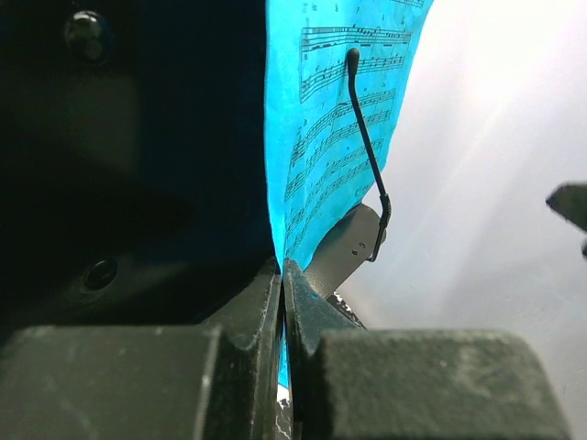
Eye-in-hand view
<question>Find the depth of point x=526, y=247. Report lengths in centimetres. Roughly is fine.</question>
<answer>Roughly 55 cm.</answer>
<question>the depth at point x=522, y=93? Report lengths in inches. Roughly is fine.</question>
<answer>Roughly 21 in.</answer>
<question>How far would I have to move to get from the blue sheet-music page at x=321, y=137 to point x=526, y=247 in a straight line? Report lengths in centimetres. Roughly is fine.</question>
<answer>Roughly 52 cm.</answer>
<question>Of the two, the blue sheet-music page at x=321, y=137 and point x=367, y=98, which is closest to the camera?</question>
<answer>The blue sheet-music page at x=321, y=137.</answer>
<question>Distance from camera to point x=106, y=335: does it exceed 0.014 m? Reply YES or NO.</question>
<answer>YES.</answer>
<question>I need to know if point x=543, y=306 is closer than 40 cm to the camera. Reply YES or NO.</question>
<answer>NO.</answer>
